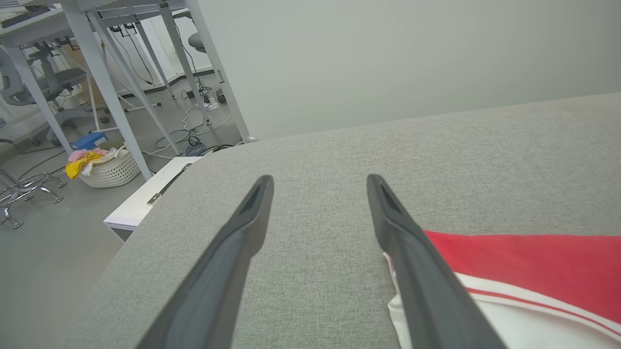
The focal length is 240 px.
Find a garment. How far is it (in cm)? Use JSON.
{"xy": [533, 277], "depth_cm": 17.1}
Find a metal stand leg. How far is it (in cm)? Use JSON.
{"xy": [152, 54], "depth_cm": 207.6}
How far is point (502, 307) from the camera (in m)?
0.163
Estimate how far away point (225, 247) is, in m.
0.069
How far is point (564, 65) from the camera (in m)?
0.548
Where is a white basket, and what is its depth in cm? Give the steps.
Pixel: (110, 175)
Edge pixels: (105, 163), (114, 186)
Size in the image = √((114 - 105)² + (186 - 163)²) = 25 px
Real size ≈ 12.9 cm
Distance = focal length · real size / size in the image = 240 · 12.9 / 25 = 123.8 cm
